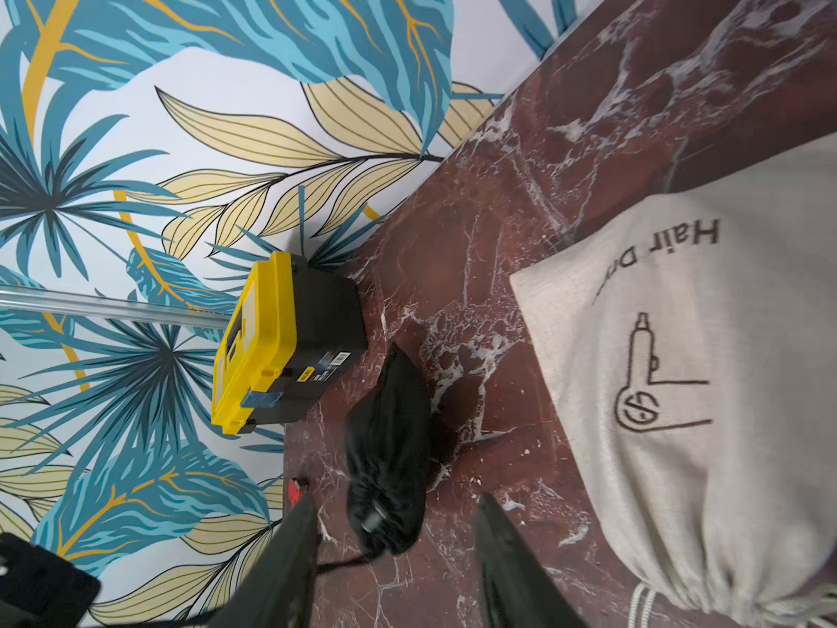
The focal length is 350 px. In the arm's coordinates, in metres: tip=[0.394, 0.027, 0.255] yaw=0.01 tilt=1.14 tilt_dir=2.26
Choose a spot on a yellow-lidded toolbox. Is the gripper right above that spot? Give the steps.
Yellow-lidded toolbox: at (268, 347)
Going straight down, the gripper lands at: (652, 474)
Gap right in the picture ≈ -0.414 m
Gap up in the picture ≈ 0.128 m
Picture right, in the arm's axes = (cos(yaw), sin(yaw)) = (cos(0.01), sin(0.01)) = (1.000, 0.010)
Picture up, in the arm's axes = (-sin(yaw), cos(yaw)) = (-0.010, 1.000)
Move = gap right * picture right + gap up * picture up = -0.414 * (1.000, 0.010) + 0.128 * (-0.010, 1.000) = (-0.415, 0.124) m
Goal = tip + move = (0.394, 0.027) + (-0.415, 0.124) = (-0.021, 0.151) m
Distance to move = sqrt((-0.415)^2 + 0.124^2) = 0.433 m
Lined up (within 0.02 m)? 0.433 >= 0.02, so no
